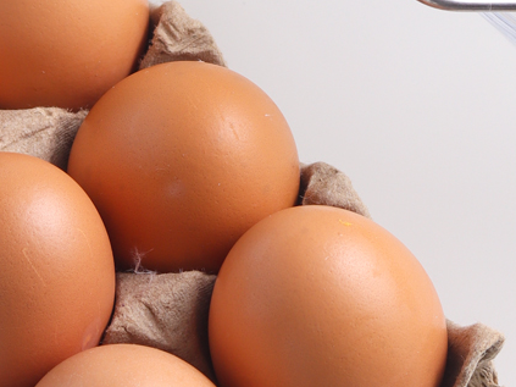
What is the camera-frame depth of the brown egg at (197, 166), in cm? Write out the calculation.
Edge pixels: (68, 166), (299, 166)
Physical span parallel to the image plane ≈ 4.4 cm
Span in the image = 299 − 68 = 231 px
Focal length ≈ 4790 px
Depth = focal length × physical span / span in the image = 4790 × 4.4 / 231 = 91.2 cm
